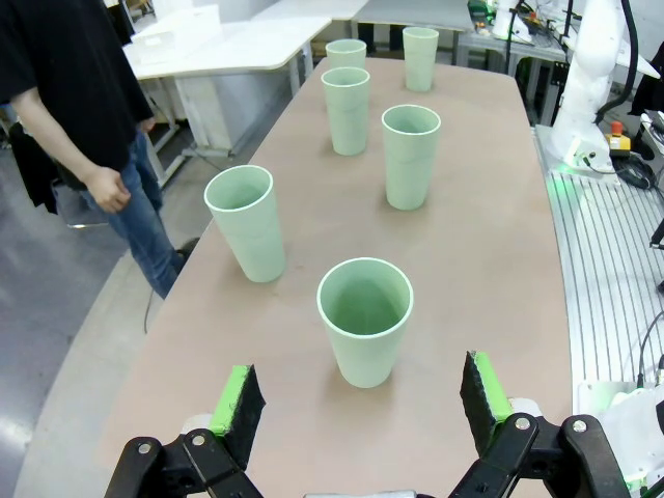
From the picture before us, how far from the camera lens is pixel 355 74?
2.171 feet

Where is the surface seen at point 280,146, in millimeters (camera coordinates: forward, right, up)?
(787, -113, 236)

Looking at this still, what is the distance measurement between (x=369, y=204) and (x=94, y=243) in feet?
6.70

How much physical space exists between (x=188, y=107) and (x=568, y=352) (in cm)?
237.3

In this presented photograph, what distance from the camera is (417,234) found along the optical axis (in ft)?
1.96

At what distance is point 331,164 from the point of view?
73.3 centimetres

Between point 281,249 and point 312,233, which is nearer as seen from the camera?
point 281,249

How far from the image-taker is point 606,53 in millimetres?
610

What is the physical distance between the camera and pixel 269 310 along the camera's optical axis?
52.9cm

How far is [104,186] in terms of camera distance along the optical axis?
2.559 ft

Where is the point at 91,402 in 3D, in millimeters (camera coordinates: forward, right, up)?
(1358, -1082, -655)

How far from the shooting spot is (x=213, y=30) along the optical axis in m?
1.44

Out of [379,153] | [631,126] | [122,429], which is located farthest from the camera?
[631,126]

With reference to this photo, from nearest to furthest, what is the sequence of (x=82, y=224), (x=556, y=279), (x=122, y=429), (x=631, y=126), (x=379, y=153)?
(x=122, y=429) → (x=556, y=279) → (x=379, y=153) → (x=82, y=224) → (x=631, y=126)

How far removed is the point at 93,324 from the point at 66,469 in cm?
75.3

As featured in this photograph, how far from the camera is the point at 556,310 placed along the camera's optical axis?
48.6 cm

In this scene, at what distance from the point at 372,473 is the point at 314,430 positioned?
8.7 cm

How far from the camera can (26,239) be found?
2105 mm

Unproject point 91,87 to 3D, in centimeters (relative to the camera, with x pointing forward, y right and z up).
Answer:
(74.4, -60.7, 42.4)

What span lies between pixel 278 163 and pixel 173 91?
7.097 feet

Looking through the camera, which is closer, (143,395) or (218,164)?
(143,395)

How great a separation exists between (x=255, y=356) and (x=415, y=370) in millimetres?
210

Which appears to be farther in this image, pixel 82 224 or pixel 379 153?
pixel 82 224
